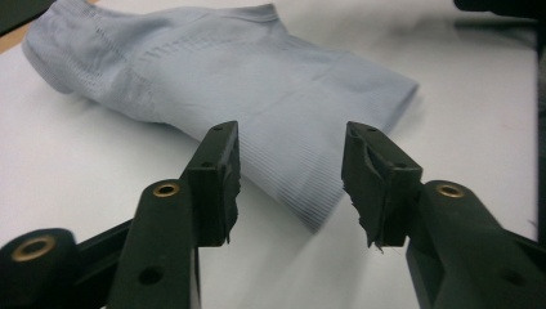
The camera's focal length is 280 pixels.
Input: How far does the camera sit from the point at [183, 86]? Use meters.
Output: 0.180
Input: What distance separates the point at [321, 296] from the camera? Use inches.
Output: 5.6
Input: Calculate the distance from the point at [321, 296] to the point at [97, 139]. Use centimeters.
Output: 20.1
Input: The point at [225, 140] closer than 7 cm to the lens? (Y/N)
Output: N
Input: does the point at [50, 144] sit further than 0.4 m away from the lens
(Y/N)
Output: N
